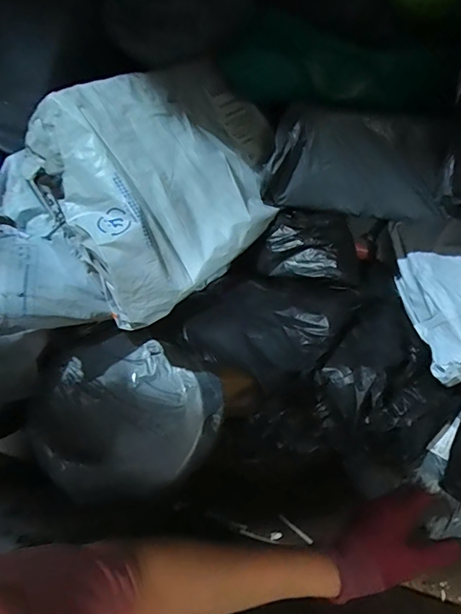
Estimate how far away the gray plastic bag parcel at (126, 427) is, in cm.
63.7
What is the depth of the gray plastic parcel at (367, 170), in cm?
54.7
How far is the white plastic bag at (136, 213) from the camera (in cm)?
55.2
